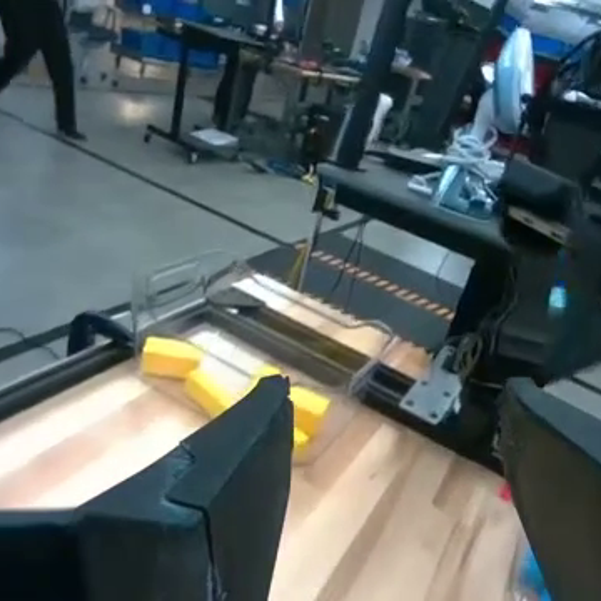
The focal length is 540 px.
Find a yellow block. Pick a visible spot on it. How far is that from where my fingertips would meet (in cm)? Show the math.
Where the fingertips would meet: pixel (398, 400), depth ≈ 11.0 cm
Yellow block: pixel (171, 358), depth ≈ 58.0 cm
Ahead = object depth - fingertip depth = 58.0 - 11.0 = 47.0 cm
Right of the fingertips ≈ -20.1 cm
Down from the fingertips ≈ 3.7 cm
Straight-line distance = √(ahead² + right² + down²) = √(47.0² + (-20.1)² + 3.7²) = 51.3 cm
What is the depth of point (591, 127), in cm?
55.0
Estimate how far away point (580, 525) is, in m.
0.074
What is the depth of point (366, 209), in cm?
102.6
